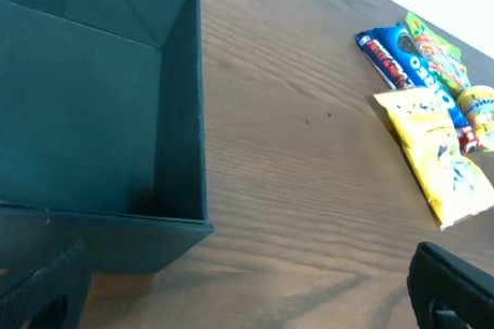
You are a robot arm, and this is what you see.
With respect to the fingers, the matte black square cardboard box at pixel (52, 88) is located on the left.
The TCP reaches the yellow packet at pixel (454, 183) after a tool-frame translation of 22.0 cm to the right, 13.4 cm down and 23.6 cm forward.
